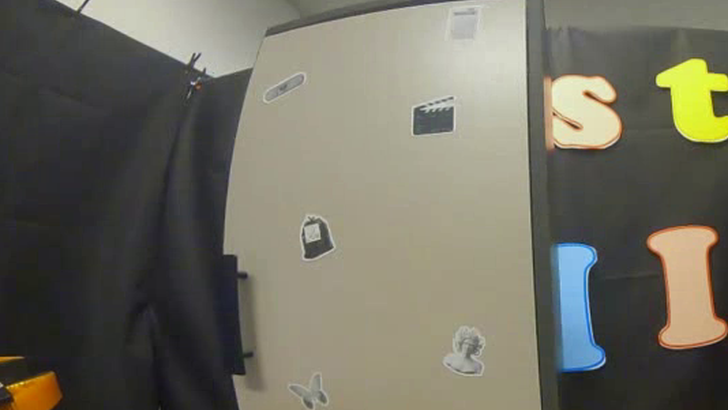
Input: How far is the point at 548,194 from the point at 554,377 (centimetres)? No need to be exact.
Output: It comes to 19 centimetres.
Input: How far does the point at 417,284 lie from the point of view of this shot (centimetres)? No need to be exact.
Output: Roughly 41 centimetres from the viewpoint.
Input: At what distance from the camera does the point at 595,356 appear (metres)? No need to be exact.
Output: Roughly 0.76 metres.
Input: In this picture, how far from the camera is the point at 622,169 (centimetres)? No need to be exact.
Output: 86 centimetres or so.
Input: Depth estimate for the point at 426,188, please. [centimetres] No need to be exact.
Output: Looks like 43 centimetres.
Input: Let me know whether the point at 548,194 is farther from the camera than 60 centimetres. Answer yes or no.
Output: No
